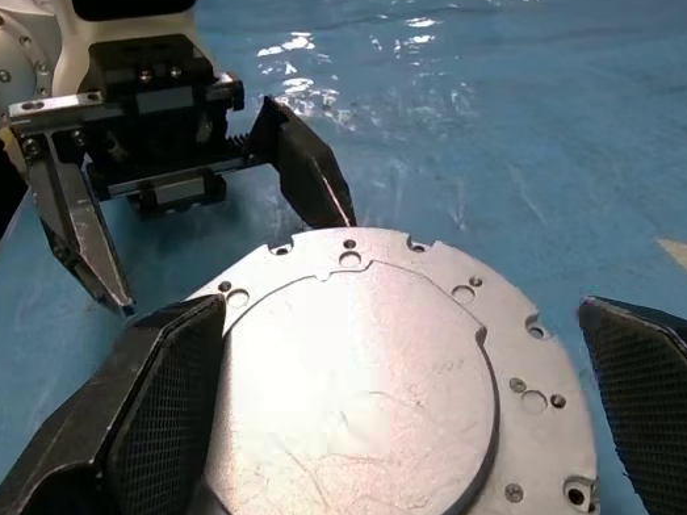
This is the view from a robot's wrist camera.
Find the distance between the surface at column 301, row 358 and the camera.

9.5 centimeters

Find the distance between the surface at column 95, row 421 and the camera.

6.1 centimeters

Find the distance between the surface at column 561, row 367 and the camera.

9.2 centimeters

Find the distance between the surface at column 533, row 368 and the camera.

9.2 centimeters

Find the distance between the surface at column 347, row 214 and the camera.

16.8 centimeters

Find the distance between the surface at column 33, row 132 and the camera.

16.4 centimeters

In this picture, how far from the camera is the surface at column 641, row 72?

35.1 centimeters

